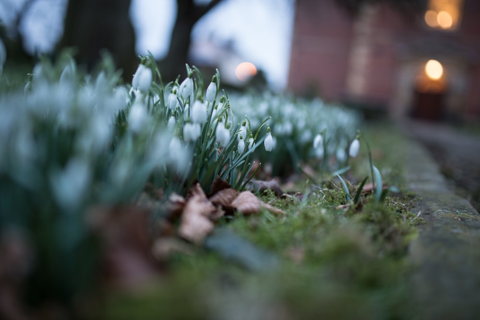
Q1. In this picture, how far from the camera is the dry brown leaf at (252, 204)? A rough figure will do.
A1. About 71 centimeters.

